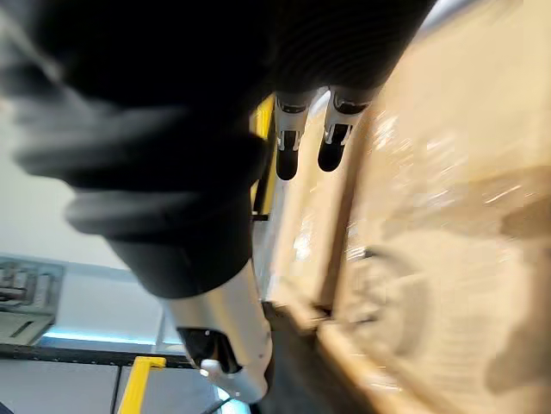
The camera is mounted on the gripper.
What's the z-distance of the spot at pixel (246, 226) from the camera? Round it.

~8 centimetres.

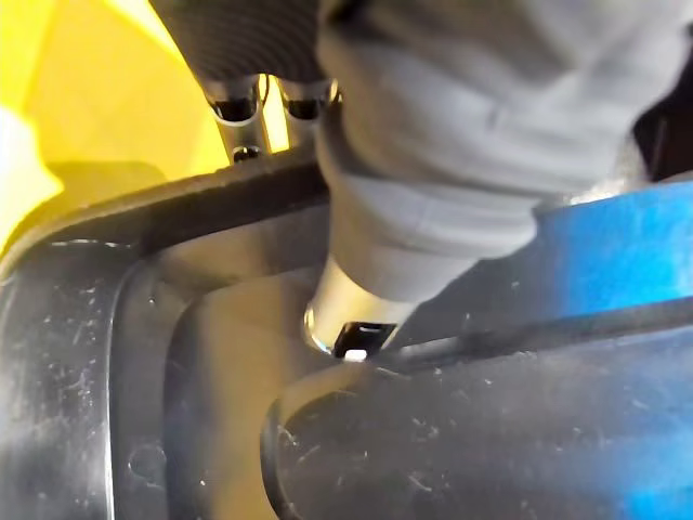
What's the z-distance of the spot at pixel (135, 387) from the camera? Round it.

~10 centimetres.

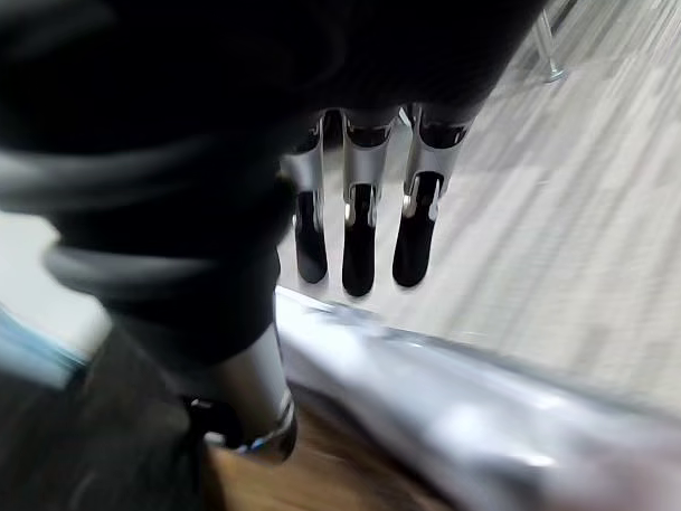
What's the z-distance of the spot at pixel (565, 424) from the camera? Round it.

~13 centimetres.

